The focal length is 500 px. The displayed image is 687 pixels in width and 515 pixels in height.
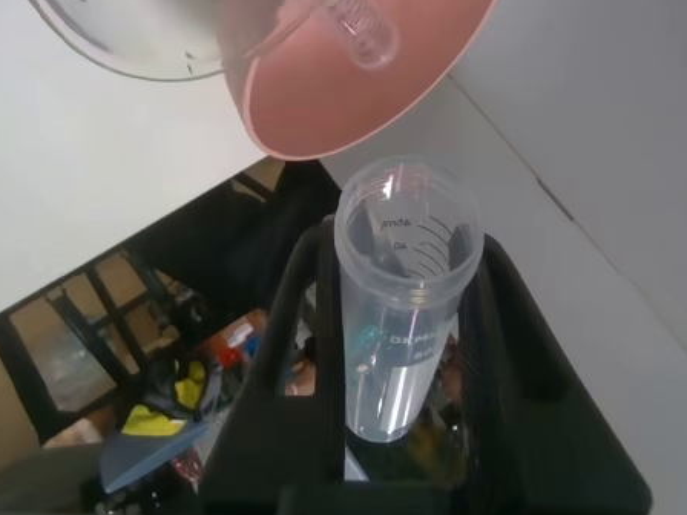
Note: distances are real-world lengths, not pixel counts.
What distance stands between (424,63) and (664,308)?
0.261m

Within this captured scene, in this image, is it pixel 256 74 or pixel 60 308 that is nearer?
pixel 256 74

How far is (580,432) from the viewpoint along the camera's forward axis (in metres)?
0.071

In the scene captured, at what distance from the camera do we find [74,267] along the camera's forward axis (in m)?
0.376

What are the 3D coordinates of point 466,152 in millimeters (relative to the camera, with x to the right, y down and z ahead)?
(119, -100, 475)

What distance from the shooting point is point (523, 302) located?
0.093m

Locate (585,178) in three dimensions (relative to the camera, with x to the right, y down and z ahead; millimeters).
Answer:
(182, -59, 369)

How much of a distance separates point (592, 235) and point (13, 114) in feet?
1.294

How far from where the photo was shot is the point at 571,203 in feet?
1.306

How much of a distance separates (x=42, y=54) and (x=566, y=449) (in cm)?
25.0

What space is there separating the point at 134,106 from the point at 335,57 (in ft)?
0.388

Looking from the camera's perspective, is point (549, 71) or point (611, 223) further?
point (611, 223)

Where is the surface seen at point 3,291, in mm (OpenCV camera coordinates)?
(-236, 24, 349)

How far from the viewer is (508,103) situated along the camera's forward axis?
1.305ft

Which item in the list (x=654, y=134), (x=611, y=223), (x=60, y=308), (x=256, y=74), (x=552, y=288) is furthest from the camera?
(x=60, y=308)

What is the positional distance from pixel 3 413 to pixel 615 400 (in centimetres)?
174.6

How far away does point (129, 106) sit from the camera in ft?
0.903

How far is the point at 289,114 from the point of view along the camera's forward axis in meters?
0.282

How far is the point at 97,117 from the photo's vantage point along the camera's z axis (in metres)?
0.268

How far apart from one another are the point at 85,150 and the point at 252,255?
592mm

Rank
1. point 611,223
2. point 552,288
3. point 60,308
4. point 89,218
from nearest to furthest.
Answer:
1. point 89,218
2. point 611,223
3. point 552,288
4. point 60,308

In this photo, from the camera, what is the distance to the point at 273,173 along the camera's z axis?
3.062 feet

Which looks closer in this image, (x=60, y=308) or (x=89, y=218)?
(x=89, y=218)
